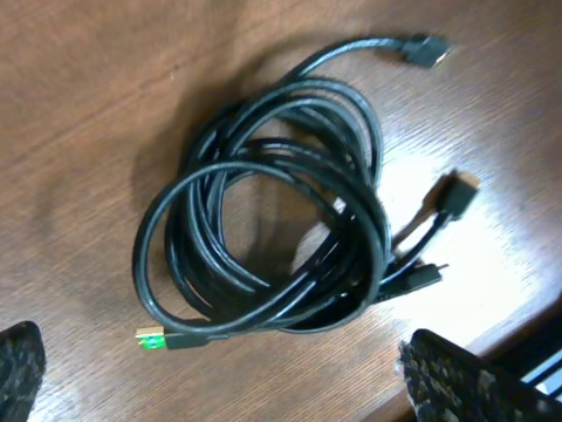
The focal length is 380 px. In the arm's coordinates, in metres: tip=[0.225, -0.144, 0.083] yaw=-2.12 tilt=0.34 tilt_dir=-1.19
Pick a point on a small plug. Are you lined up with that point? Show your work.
Small plug: at (425, 48)
Going straight down, the gripper lands at: (193, 255)
Gap right in the picture ~ 0.112 m
Gap up in the picture ~ 0.095 m
Picture right, in the arm's axes = (cos(yaw), sin(yaw)) = (cos(-2.12), sin(-2.12)) = (-0.522, -0.853)
Picture up, in the arm's axes = (-sin(yaw), cos(yaw)) = (0.853, -0.522)
Move = gap right * picture right + gap up * picture up = 0.112 * (-0.522, -0.853) + 0.095 * (0.853, -0.522) = (0.023, -0.145) m
Target = tip + move = (0.225, -0.144) + (0.023, -0.145) = (0.248, -0.289) m
Distance to move = sqrt(0.023**2 + (-0.145)**2) = 0.147 m
Lined up (within 0.02 m)? 0.147 >= 0.02, so no
